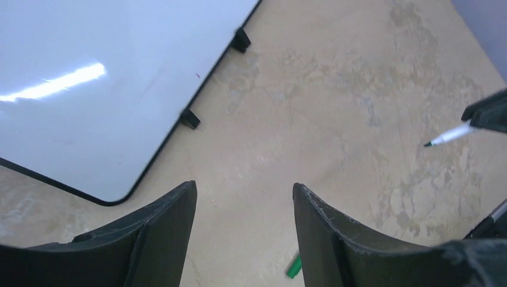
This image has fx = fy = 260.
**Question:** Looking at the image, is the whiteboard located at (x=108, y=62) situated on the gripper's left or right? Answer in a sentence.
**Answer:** To grasp the whiteboard located at (x=108, y=62), the jaws have to slide left.

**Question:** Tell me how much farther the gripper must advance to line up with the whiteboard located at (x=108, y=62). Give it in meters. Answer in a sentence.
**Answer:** Measured along the approach axis, the fingertips are short of the whiteboard located at (x=108, y=62) by 0.172 meters.

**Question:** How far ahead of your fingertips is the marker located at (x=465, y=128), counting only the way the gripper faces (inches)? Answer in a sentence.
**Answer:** The along-axis distance from the fingertips to the marker located at (x=465, y=128) works out to 2.3 inches.

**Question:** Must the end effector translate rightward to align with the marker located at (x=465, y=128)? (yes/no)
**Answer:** Yes.

